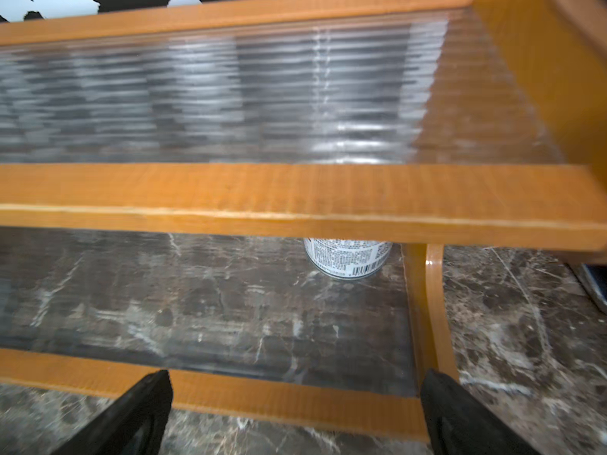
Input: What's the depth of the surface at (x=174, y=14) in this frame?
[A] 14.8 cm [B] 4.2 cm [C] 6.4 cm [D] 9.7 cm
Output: A
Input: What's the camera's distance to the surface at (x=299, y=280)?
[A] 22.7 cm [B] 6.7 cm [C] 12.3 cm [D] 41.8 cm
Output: A
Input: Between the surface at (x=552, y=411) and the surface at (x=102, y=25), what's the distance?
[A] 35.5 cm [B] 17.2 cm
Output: A
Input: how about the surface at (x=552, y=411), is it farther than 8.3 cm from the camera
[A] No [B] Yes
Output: B
